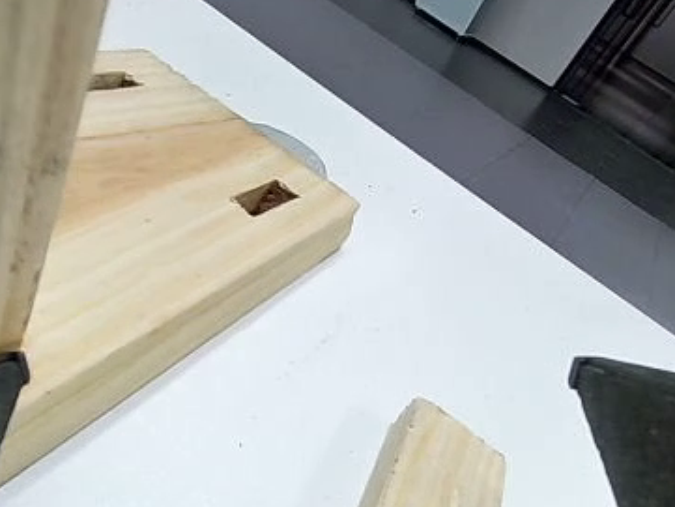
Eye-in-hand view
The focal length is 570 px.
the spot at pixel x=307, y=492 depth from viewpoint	6.2in.
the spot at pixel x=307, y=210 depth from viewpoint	9.6in.
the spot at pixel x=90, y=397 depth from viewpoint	5.4in.
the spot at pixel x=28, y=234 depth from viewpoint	3.6in.
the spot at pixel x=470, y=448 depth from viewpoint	6.9in.
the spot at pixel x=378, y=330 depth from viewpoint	9.6in.
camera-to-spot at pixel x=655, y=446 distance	3.0in.
